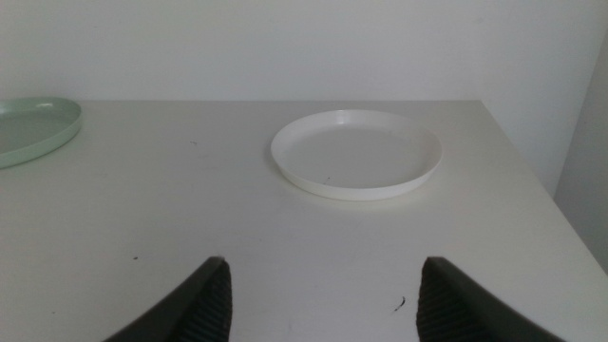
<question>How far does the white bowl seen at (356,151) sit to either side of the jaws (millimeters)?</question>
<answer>52mm right</answer>
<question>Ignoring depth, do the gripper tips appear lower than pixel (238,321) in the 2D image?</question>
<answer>no</answer>
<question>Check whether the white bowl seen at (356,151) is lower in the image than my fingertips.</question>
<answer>no</answer>
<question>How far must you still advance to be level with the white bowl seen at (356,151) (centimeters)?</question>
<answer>36.9cm</answer>
